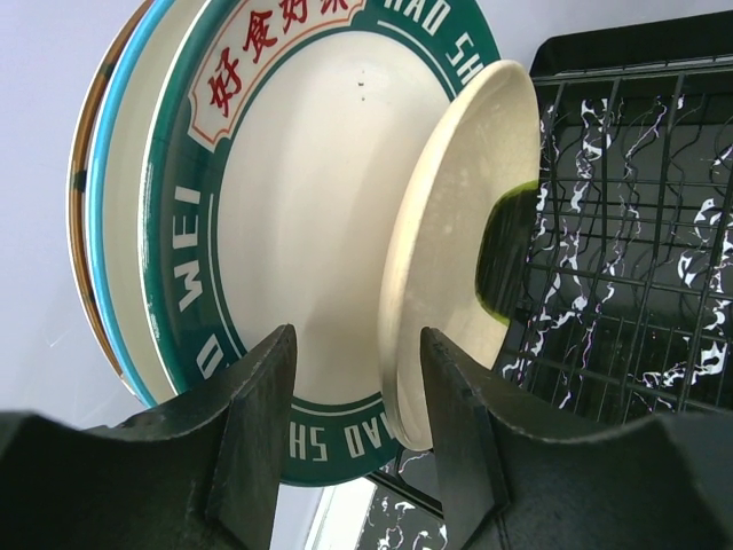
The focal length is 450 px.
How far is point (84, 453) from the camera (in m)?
0.041
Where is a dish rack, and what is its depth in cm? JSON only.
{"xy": [620, 335], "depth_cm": 38.5}
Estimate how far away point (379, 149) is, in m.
0.173
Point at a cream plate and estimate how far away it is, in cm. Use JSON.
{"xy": [477, 169], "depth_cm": 19.1}
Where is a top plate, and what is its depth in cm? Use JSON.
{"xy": [301, 108], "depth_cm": 14.4}
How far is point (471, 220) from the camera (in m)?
0.200
